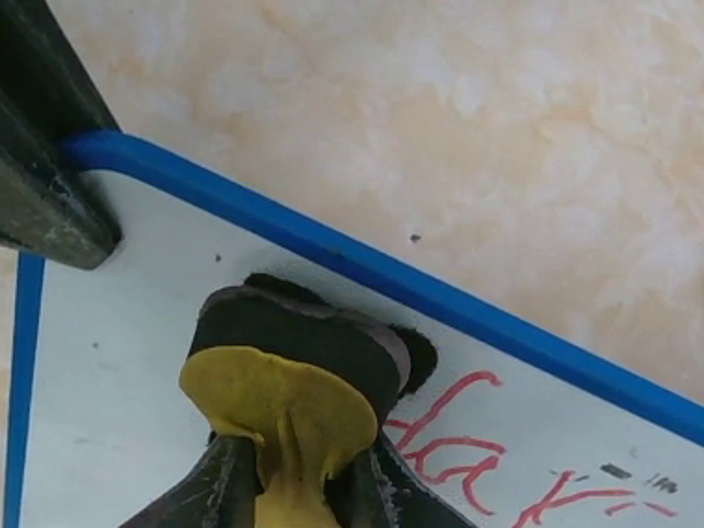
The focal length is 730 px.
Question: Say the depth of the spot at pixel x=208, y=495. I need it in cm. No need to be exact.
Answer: Approximately 10 cm.

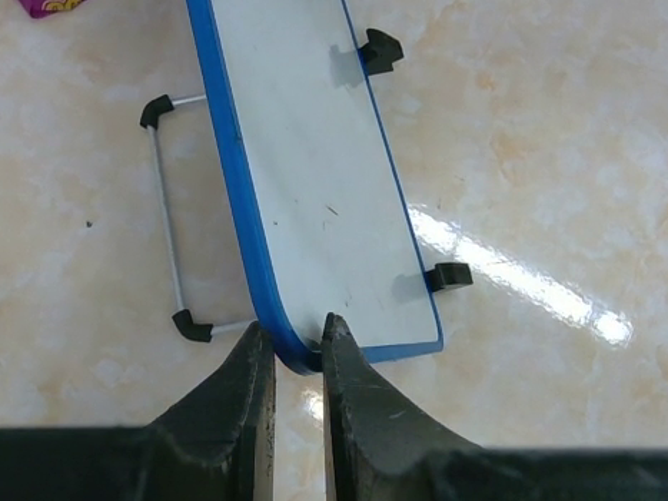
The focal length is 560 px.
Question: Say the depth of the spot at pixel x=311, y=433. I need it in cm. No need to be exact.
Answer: Approximately 32 cm.

